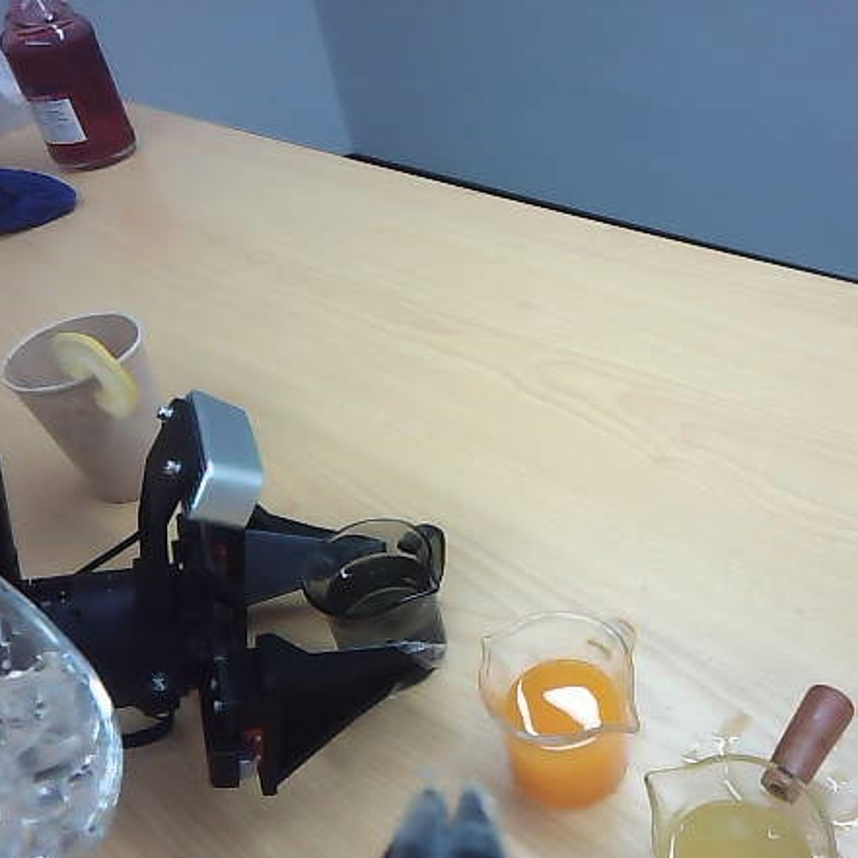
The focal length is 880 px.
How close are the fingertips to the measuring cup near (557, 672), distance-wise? 27.1 cm
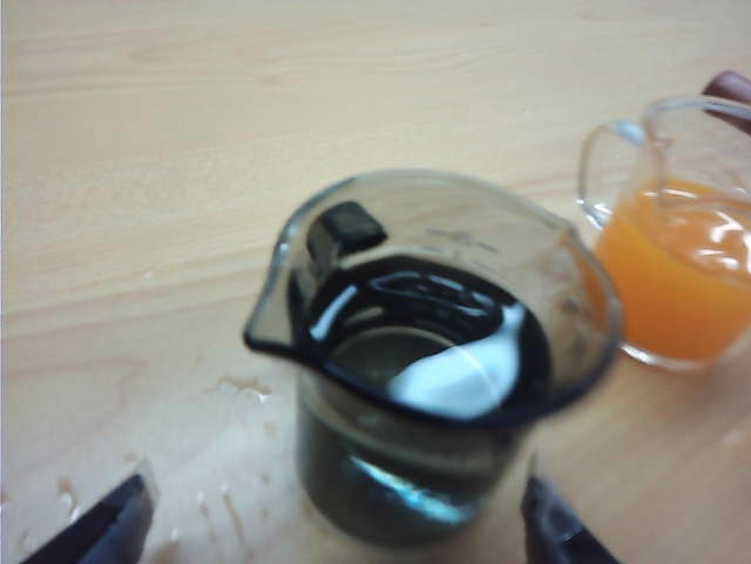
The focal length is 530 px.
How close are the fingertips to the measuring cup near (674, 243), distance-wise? 10.7 cm
